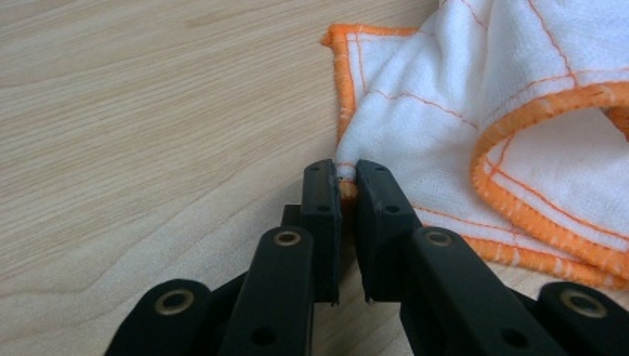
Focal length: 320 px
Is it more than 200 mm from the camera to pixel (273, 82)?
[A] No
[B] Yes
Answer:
A
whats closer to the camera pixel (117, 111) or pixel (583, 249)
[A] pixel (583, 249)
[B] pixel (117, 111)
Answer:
A
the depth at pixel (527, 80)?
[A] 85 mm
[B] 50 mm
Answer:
A
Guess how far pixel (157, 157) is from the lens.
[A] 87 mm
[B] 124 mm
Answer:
B
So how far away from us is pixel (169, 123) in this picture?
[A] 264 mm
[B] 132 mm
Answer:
B
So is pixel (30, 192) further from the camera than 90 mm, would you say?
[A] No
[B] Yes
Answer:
B
